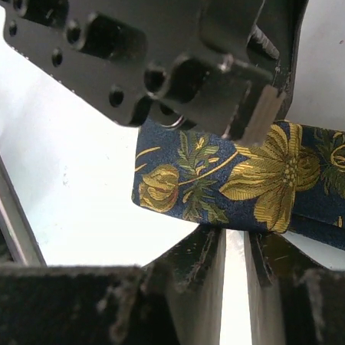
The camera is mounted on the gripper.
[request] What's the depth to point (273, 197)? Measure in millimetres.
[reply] 102 millimetres.
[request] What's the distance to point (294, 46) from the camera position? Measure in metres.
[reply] I'd say 0.105 metres.
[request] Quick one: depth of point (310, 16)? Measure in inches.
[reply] I'd estimate 5.1 inches.
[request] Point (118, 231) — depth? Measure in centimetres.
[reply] It's roughly 19.6 centimetres from the lens.
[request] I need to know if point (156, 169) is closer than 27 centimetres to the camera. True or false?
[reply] true
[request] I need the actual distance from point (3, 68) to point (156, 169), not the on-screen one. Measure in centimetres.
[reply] It comes to 18.3 centimetres.
